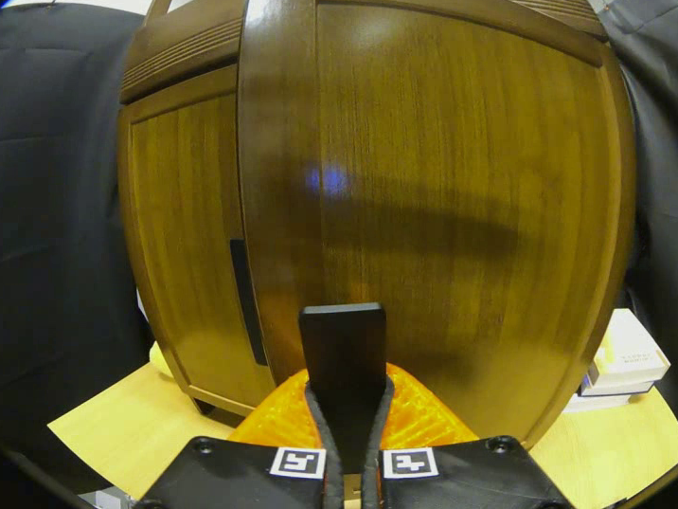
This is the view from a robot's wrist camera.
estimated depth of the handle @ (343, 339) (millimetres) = 107
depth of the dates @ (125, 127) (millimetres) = Not in this picture
